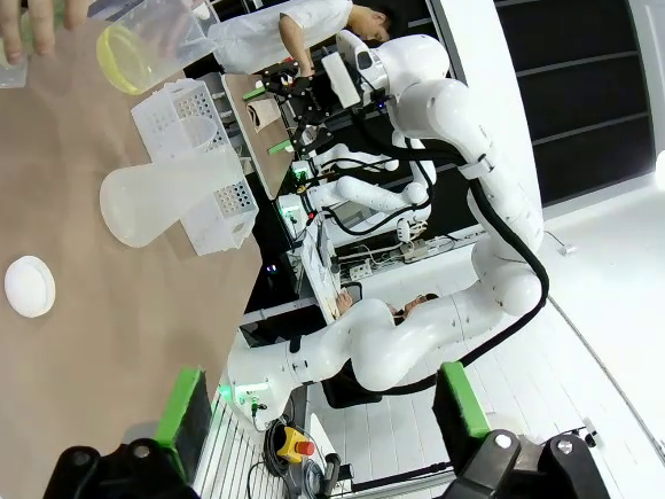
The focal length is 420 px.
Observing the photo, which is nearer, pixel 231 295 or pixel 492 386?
pixel 231 295

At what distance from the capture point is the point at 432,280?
180.13 inches

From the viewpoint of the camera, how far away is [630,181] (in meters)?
4.495

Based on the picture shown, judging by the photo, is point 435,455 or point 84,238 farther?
point 435,455

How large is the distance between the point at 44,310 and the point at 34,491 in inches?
6.27

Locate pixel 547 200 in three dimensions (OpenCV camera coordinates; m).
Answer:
(2.671, -0.624, 4.663)

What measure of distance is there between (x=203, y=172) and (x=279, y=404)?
664mm

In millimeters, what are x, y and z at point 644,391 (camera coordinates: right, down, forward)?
(2350, 1040, 2341)

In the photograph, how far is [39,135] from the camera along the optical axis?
13.96 inches

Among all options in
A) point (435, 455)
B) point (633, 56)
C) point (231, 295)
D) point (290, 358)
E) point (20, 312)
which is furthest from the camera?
point (633, 56)

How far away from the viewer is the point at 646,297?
3.038 metres

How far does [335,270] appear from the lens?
2.875m

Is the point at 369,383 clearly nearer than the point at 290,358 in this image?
Yes

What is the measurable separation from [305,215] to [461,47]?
302.4cm

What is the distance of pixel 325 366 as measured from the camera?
89.4 centimetres

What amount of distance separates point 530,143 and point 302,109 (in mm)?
4444

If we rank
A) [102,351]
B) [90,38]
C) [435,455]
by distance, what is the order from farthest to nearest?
[435,455], [90,38], [102,351]

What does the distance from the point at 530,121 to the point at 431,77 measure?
4347 millimetres

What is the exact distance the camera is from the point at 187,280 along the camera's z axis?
612 mm

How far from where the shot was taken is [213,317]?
65.4cm

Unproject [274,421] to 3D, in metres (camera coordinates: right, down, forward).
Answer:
(-0.147, 0.439, 0.990)

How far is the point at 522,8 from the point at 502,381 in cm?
382.6

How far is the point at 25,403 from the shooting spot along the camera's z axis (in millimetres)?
252
